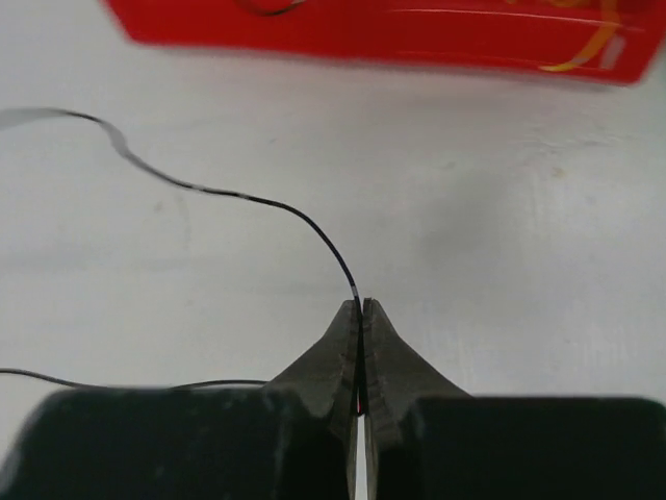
The surface at (500,142) has a depth from the camera of 8.6 inches.
The surface at (305,290) appears at a camera distance of 10.4 inches.
The range offset of the surface at (44,118) beyond the surface at (402,358) is 8.3 inches.
